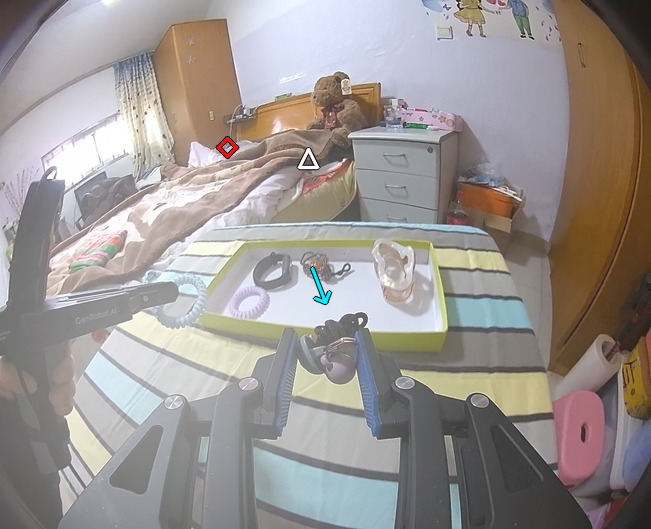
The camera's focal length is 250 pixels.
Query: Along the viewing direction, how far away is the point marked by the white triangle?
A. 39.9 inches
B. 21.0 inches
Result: A
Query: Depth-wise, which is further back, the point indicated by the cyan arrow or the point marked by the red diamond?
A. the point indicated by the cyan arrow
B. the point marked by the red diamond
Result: B
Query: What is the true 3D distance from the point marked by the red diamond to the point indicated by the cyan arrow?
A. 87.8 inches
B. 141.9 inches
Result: A
